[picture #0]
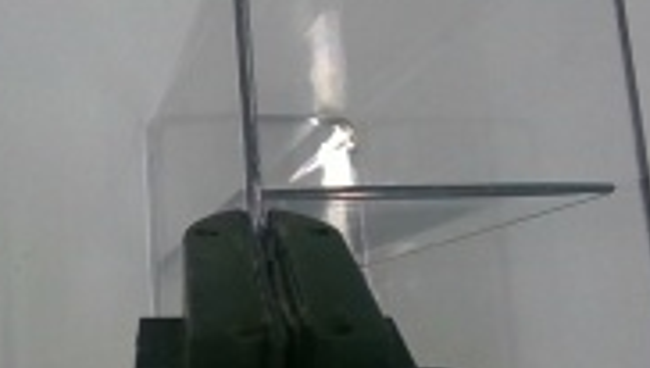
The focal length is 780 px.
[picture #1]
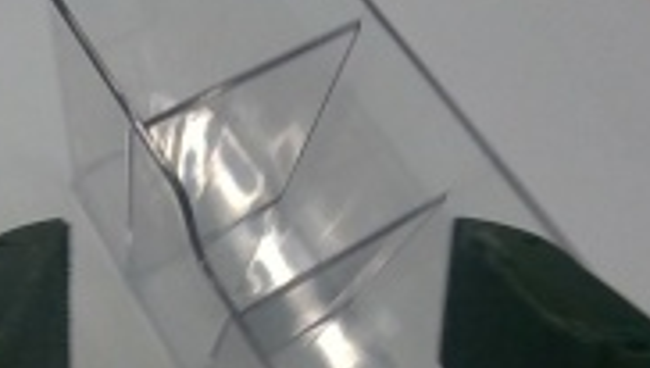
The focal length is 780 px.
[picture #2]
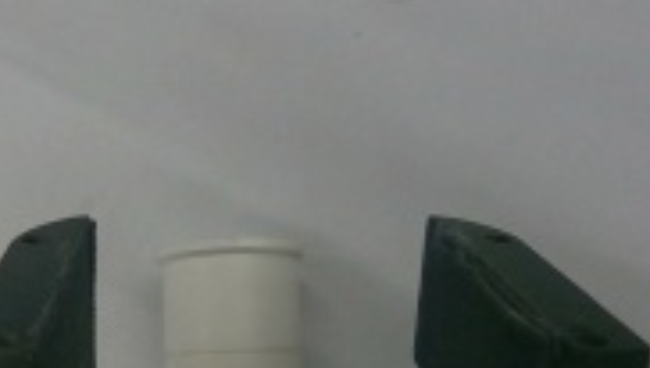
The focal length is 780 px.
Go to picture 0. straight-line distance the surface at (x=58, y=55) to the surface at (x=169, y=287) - 68 mm.
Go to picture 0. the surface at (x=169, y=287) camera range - 192 mm.
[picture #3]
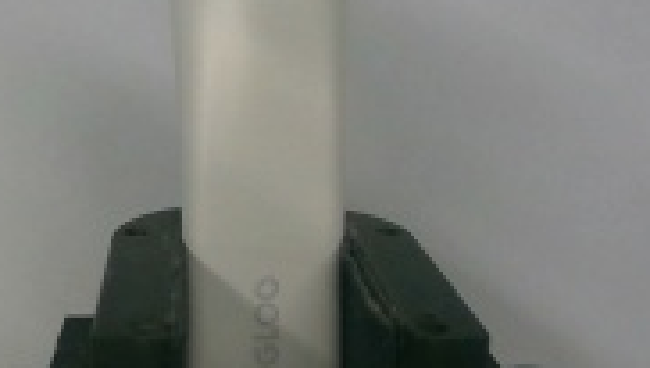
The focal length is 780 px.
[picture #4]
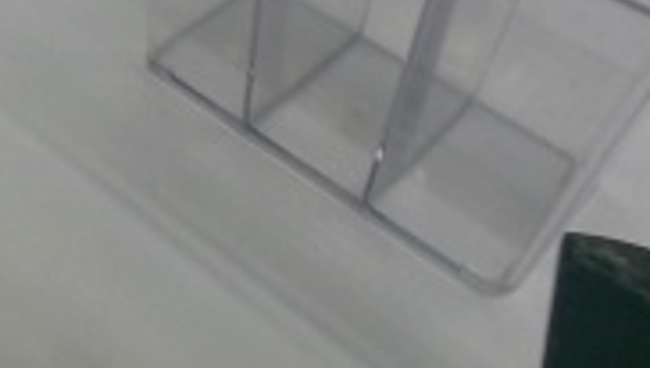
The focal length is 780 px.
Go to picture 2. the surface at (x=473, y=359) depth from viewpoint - 89 mm.
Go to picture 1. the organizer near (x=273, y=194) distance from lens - 262 mm.
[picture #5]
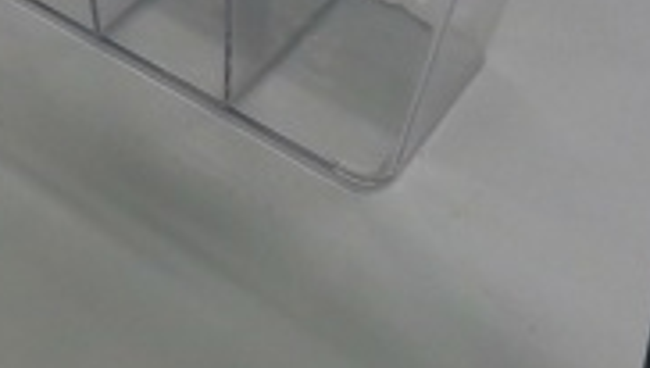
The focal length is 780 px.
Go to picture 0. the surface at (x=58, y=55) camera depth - 198 mm.
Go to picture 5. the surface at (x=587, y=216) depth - 185 mm.
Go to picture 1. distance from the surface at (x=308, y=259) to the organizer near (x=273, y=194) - 25 mm.
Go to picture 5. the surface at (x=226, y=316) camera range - 158 mm.
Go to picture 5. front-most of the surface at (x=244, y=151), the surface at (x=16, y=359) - The surface at (x=16, y=359).
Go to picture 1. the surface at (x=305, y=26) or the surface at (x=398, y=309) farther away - The surface at (x=398, y=309).
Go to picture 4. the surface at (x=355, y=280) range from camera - 198 mm.
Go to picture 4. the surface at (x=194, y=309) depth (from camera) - 185 mm.
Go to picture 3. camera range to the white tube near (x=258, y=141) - 93 mm.
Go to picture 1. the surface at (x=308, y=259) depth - 257 mm.
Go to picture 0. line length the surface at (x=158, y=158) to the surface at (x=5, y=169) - 40 mm.
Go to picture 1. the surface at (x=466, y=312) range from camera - 95 mm.
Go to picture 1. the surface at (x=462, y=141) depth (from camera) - 176 mm.
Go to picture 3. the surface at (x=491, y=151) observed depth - 158 mm.
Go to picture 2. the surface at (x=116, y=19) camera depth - 166 mm.
